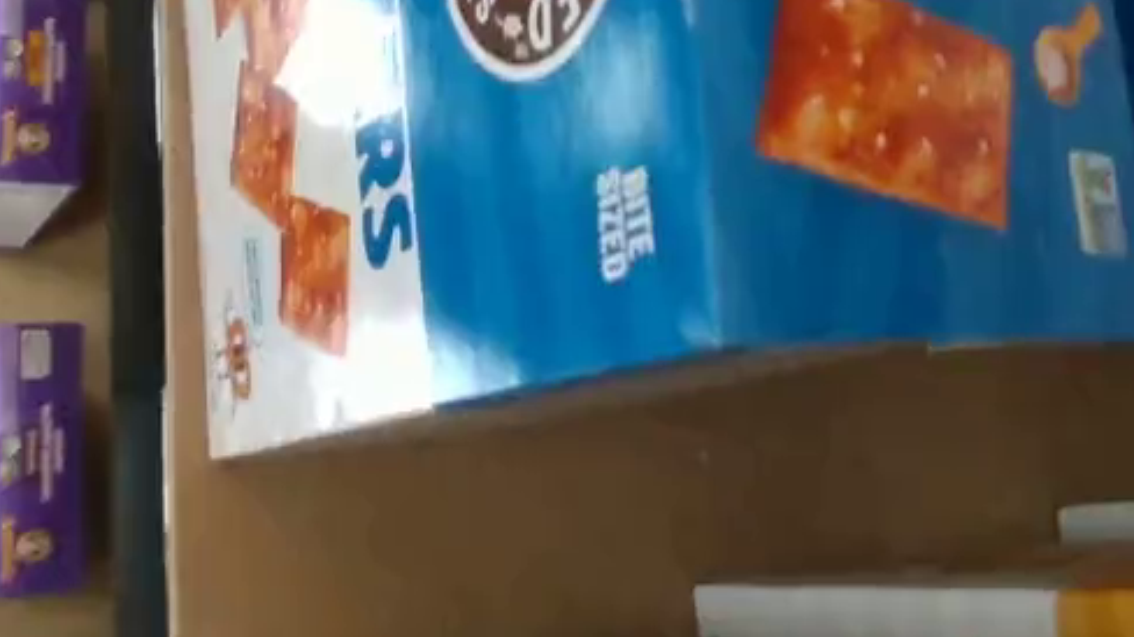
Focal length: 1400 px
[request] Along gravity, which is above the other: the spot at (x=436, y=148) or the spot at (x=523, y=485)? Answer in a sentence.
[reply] Of the spot at (x=436, y=148) and the spot at (x=523, y=485), the spot at (x=436, y=148) is higher.
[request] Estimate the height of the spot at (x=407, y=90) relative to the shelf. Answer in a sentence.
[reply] Relative to the shelf, the height of the spot at (x=407, y=90) is 13.4 cm.
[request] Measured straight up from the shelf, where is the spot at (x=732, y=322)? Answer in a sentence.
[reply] Relative to the shelf, the height of the spot at (x=732, y=322) is 21.2 cm.
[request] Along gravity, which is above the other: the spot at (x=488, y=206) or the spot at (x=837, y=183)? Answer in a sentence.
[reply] Of the spot at (x=488, y=206) and the spot at (x=837, y=183), the spot at (x=837, y=183) is higher.
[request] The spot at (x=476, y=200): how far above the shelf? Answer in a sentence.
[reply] Measured up from the shelf, the spot at (x=476, y=200) is at 15.4 cm.
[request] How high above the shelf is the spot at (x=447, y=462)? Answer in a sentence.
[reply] Measured up from the shelf, the spot at (x=447, y=462) is at 0.0 cm.
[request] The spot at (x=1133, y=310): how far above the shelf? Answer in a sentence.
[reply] The spot at (x=1133, y=310) is 21.5 cm above the shelf.
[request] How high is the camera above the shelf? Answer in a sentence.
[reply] The camera is 33.7 cm above the shelf.
